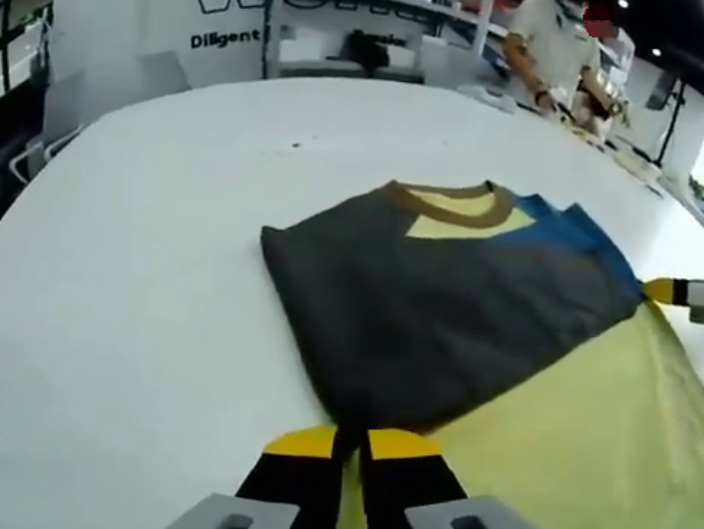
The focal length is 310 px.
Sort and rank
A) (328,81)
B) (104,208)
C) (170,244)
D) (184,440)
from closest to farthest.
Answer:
1. (184,440)
2. (170,244)
3. (104,208)
4. (328,81)

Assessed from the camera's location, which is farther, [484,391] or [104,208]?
[104,208]

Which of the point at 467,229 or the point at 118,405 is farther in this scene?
the point at 467,229

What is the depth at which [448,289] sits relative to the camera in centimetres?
18.3

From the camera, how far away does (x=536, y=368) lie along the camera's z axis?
0.478 feet

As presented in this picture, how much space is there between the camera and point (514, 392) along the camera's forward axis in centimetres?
13.4

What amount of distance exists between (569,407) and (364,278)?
14.7 centimetres

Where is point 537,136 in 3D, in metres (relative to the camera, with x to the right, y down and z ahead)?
(0.483, -0.349, 0.645)

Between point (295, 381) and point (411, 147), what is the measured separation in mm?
331

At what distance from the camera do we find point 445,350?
149mm

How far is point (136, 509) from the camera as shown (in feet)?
0.24

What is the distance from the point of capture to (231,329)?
5.92 inches

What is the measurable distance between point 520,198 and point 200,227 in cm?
32.1

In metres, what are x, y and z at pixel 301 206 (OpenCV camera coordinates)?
(-0.040, -0.047, 0.242)

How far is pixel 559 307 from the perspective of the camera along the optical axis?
183 millimetres

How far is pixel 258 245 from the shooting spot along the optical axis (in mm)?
202

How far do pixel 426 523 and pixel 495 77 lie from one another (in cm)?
367.7

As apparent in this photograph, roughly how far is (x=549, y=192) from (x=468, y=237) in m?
0.23

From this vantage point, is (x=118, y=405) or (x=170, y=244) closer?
(x=118, y=405)

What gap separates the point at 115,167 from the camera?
299 millimetres

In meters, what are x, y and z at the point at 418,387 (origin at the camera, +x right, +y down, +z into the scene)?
(0.031, 0.057, 0.132)

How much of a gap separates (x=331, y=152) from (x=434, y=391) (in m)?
0.28

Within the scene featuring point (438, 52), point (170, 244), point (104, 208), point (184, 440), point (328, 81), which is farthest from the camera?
point (438, 52)
